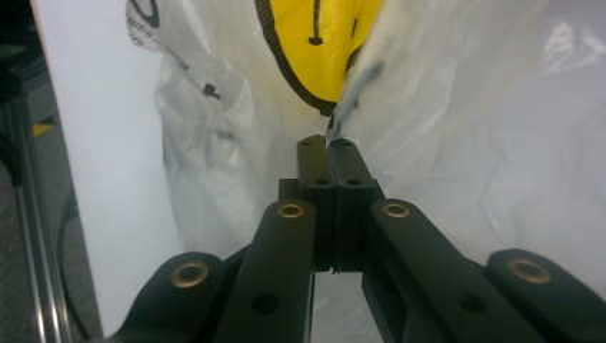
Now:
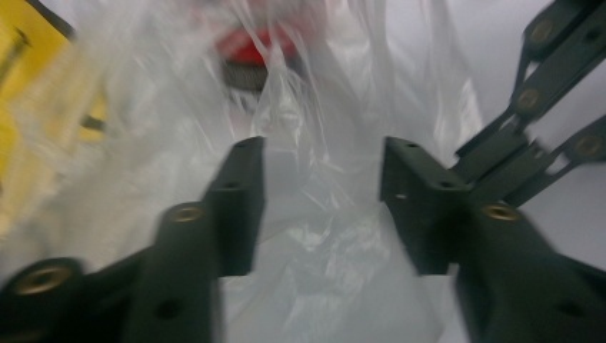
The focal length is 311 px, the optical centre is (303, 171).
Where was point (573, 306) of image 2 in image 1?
on the gripper
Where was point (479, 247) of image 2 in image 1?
on the gripper
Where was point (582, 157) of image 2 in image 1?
moved
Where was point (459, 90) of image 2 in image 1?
out of view
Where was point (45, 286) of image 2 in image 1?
on the gripper
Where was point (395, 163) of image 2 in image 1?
moved
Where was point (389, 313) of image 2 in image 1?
out of view
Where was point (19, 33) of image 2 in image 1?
out of view
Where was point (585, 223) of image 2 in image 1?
out of view
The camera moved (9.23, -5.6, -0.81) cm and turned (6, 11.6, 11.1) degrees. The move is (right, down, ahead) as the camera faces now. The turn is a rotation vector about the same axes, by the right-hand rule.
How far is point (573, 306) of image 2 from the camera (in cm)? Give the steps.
In image 1: it moves with the camera, so can't triangulate
Depth ≈ 5.3 cm
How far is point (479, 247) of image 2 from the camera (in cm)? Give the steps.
In image 1: it moves with the camera, so can't triangulate
Depth ≈ 7.0 cm
